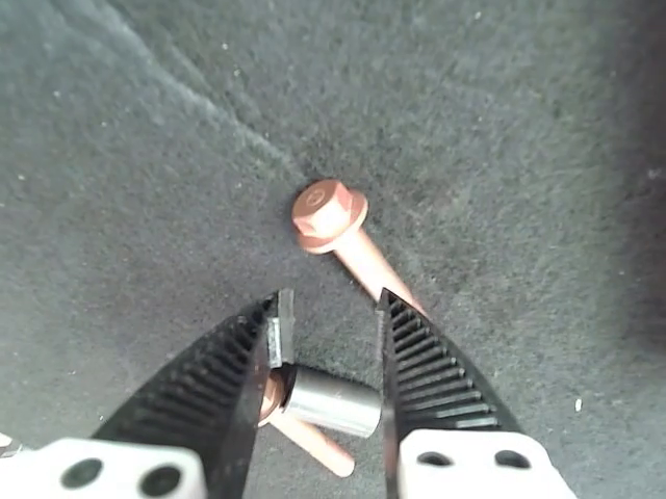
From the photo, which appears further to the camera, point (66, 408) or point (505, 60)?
point (66, 408)

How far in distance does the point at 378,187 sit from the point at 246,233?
45 millimetres

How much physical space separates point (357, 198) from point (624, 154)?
7.4 centimetres

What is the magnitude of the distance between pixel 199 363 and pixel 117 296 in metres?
0.082

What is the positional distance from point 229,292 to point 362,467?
9.8cm

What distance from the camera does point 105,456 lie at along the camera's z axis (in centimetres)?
7.5

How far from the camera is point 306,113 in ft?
0.430

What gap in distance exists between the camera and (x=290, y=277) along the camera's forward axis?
15.6 cm

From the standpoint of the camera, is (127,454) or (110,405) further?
(110,405)

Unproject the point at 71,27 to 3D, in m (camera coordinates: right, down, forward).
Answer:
(-0.070, -0.059, 0.126)

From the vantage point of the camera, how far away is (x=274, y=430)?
19.3 cm

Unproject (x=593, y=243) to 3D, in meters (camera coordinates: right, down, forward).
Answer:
(0.078, 0.000, 0.141)

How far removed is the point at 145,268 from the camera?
0.160 meters

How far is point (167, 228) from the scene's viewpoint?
0.152 meters

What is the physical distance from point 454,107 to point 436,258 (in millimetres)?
46

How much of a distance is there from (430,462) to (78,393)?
167mm

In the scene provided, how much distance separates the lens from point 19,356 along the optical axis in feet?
0.609

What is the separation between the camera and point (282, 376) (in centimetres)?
17.7

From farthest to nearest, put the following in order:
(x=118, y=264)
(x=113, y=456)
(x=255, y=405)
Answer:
(x=118, y=264) > (x=255, y=405) > (x=113, y=456)

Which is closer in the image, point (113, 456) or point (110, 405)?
point (113, 456)

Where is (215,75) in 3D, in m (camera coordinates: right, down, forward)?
(-0.032, -0.046, 0.129)

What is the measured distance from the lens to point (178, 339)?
0.569 ft

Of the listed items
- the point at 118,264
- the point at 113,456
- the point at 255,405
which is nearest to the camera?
the point at 113,456
